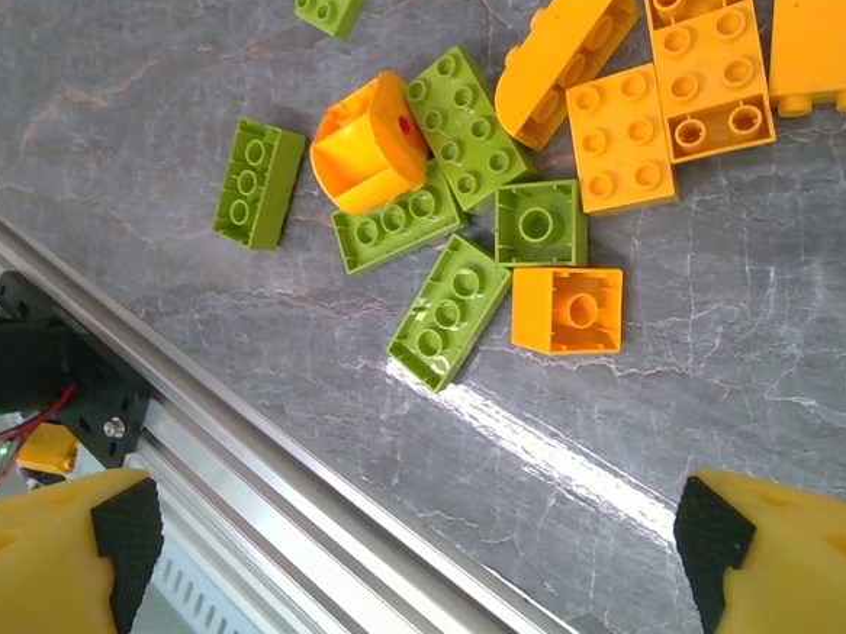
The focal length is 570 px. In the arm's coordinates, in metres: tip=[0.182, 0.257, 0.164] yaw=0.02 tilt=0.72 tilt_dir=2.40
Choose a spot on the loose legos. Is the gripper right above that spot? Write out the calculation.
Loose legos: at (446, 228)
Where the gripper would land: (621, 376)
Error right in the image ≈ -0.069 m
Error up in the image ≈ 0.060 m
Image right, in the arm's axes = (cos(yaw), sin(yaw)) = (cos(0.02), sin(0.02)) = (1.000, 0.020)
Image up, in the arm's axes = (-sin(yaw), cos(yaw)) = (-0.020, 1.000)
Move = error right * image right + error up * image up = -0.069 * (1.000, 0.020) + 0.060 * (-0.020, 1.000) = (-0.070, 0.059) m
New position = tip + move = (0.182, 0.257) + (-0.070, 0.059) = (0.112, 0.316) m
Length of the move = sqrt((-0.070)^2 + 0.059^2) = 0.092 m
Lined up (within 0.02 m)? 0.092 >= 0.02, so no
